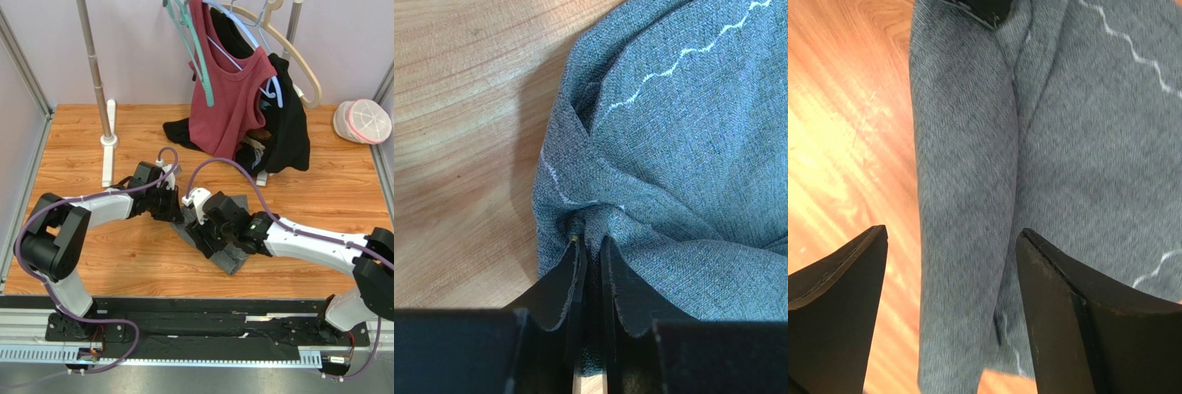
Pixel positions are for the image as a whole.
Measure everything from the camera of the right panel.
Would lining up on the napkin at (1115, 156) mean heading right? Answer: Yes.
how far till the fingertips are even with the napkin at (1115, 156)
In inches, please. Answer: Approx. 3in.
